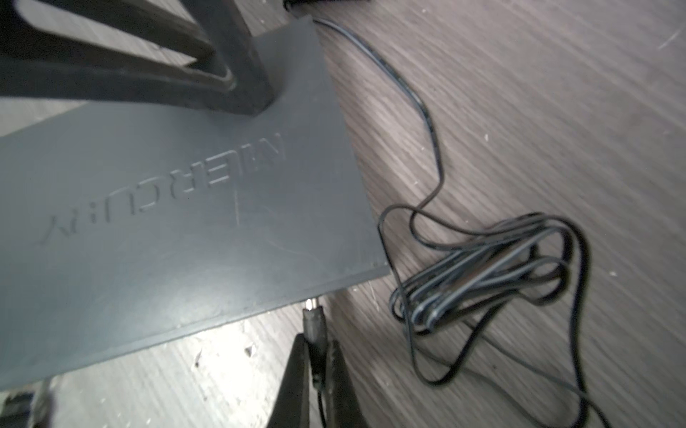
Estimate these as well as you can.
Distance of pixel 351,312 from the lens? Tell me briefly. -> 10.0 cm.
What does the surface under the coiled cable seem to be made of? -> It seems to be made of wood or a wood-effect material.
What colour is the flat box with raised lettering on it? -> Dark grey
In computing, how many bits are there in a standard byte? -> A standard byte has eight bits.
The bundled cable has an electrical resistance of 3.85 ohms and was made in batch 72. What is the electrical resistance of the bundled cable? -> The bundled cable has an electrical resistance of 3.85 ohms.
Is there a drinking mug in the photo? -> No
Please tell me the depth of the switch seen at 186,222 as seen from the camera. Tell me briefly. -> The depth is 9.8 cm.
